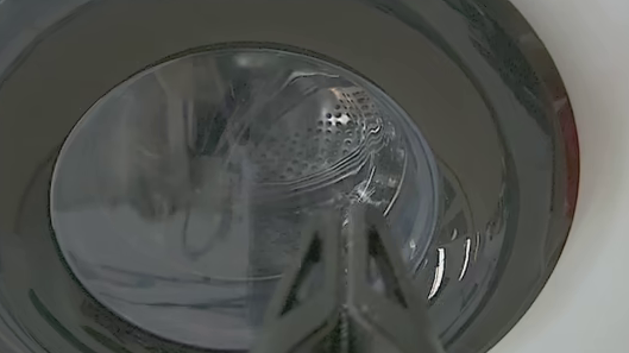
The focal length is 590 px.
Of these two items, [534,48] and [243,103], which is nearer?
[534,48]

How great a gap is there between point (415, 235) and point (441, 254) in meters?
0.027

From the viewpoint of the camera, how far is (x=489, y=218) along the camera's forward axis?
0.458m

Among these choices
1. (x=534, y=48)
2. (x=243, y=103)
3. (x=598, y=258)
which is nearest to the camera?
(x=534, y=48)

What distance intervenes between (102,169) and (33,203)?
0.051 metres

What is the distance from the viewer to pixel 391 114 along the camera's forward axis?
0.429 meters

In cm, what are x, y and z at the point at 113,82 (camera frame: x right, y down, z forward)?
(-12.3, -5.7, 36.0)

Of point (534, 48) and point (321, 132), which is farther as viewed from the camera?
point (321, 132)

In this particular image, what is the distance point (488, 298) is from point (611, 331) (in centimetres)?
18.3

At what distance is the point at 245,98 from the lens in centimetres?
42.7

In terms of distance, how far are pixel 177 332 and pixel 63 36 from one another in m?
0.299

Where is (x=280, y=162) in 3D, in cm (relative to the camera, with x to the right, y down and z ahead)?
(-2.7, -1.1, 47.0)

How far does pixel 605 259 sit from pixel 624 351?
0.500 ft

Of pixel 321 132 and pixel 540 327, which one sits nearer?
pixel 321 132

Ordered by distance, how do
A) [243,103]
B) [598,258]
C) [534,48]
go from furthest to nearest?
[598,258], [243,103], [534,48]

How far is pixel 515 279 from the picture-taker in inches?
19.37

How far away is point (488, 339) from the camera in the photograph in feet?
1.740

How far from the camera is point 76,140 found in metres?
0.403

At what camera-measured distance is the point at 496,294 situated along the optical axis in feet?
1.645

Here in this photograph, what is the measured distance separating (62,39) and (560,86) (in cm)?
31.0

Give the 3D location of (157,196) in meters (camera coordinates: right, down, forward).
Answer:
(-0.122, 0.016, 0.465)

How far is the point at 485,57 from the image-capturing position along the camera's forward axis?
0.360 meters

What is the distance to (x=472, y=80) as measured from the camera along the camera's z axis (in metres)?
0.372
